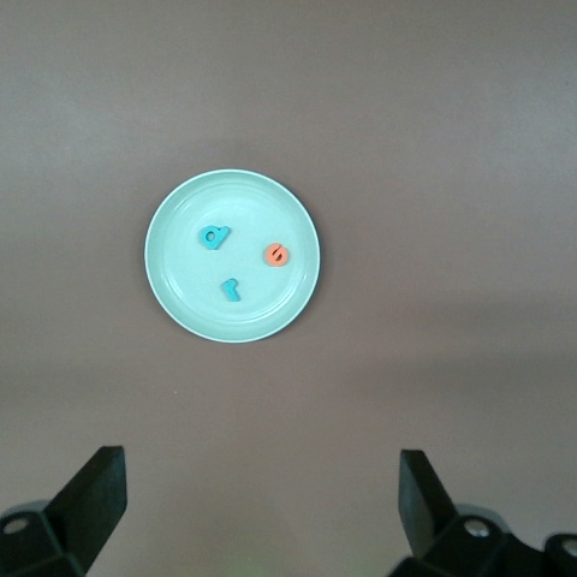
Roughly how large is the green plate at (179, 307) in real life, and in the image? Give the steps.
Physical size ≈ 19.9 cm
Edge pixels: (144, 256), (320, 256)
Apparent size = 320 - 144 = 176 px
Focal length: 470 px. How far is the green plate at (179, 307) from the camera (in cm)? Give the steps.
Depth = focal length · physical size / apparent size = 470 · 19.9 / 176 = 53.1 cm
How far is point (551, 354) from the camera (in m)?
0.577
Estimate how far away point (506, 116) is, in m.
0.524
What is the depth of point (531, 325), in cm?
57.1
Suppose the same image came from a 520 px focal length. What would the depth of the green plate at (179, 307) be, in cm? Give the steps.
Depth = focal length · physical size / apparent size = 520 · 19.9 / 176 = 58.8 cm
